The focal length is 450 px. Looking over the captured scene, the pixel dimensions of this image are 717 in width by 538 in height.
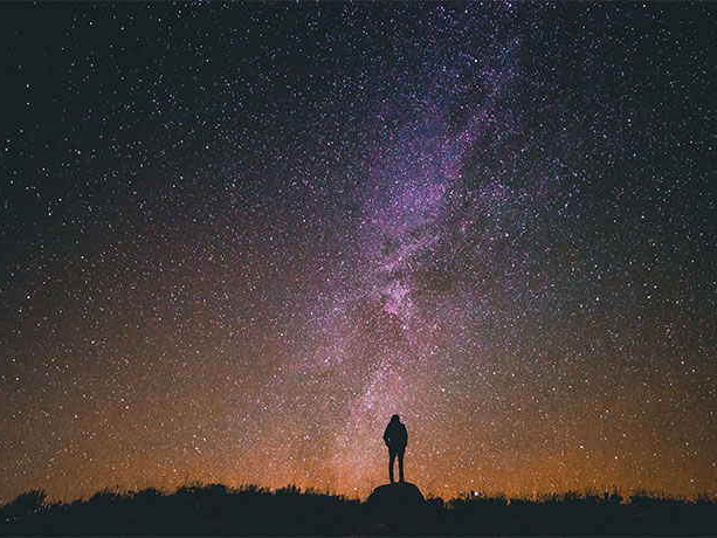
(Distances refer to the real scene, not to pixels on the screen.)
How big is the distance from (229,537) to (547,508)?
6.59m

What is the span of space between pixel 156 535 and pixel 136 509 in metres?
1.43

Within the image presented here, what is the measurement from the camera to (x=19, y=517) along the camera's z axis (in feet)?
35.1

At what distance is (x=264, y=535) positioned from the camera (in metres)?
9.24

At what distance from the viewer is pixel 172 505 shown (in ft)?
33.4

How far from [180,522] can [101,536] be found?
1.45 metres

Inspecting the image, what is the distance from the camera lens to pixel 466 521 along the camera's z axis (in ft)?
29.8

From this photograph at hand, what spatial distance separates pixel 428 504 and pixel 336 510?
2.11 meters

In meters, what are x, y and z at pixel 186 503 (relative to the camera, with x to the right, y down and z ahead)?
(-3.72, 5.27, 10.33)

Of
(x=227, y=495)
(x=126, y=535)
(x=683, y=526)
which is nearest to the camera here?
(x=683, y=526)

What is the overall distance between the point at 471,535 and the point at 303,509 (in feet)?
13.0

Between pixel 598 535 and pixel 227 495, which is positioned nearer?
pixel 598 535

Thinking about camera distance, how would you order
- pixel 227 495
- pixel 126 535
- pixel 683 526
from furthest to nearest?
pixel 227 495
pixel 126 535
pixel 683 526

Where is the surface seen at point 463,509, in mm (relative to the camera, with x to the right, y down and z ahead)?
(2372, 5443, 9848)

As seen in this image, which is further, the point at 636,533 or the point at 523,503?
the point at 523,503

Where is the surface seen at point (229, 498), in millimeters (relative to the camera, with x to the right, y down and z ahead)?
(-2954, 5507, 10919)

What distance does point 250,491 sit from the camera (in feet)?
38.3

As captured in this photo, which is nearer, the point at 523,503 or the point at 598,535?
the point at 598,535

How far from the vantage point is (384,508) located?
30.7 ft

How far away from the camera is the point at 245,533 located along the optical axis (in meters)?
9.23

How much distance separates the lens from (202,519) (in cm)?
956

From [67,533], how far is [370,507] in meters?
6.01

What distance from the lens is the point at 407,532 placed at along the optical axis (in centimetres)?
853
